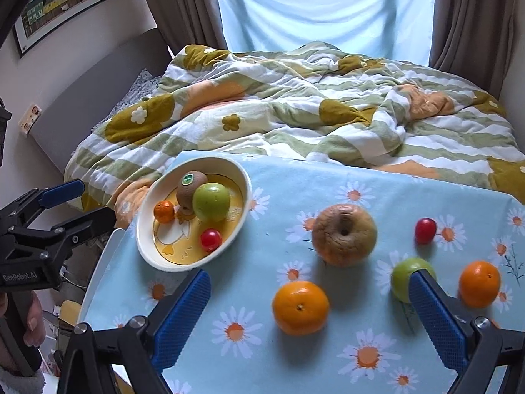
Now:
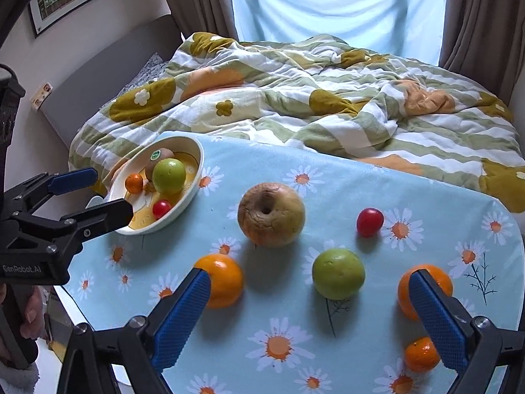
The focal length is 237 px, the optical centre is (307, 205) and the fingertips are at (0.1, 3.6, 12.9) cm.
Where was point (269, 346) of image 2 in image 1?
[360, 358]
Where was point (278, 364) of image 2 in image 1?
[370, 372]
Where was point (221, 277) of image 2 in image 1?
[310, 304]
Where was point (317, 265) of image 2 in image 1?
[397, 276]
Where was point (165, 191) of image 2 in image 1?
[210, 218]
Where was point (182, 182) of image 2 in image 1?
[227, 207]
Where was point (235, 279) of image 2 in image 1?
[322, 303]
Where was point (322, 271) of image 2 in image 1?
[403, 280]
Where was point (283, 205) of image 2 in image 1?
[363, 225]
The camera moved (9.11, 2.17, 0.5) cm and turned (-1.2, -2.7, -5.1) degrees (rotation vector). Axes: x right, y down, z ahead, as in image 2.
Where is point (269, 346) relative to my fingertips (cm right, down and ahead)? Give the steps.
In image 1: (360, 358)
Lens distortion: too large to triangulate
Depth by eye ≈ 21.0 cm
Right of the camera ≈ -3.9 cm
Down from the camera ≈ 14.5 cm
From the fingertips = (right, down, depth) - fingertips = (-3.9, 14.5, 21.0) - (0.1, 3.6, 12.9) = (-4.0, 10.9, 8.1) cm
Would the fingertips close on that exact spot? no
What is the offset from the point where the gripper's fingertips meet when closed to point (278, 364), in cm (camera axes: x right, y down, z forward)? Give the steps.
In image 1: (370, 372)
Lens distortion: too large to triangulate
Depth by eye ≈ 19.8 cm
Right of the camera ≈ -2.9 cm
Down from the camera ≈ 16.0 cm
From the fingertips = (right, down, depth) - fingertips = (-2.9, 16.0, 19.8) - (0.1, 3.6, 12.9) = (-3.0, 12.4, 6.9) cm
Would the fingertips close on that exact spot? no
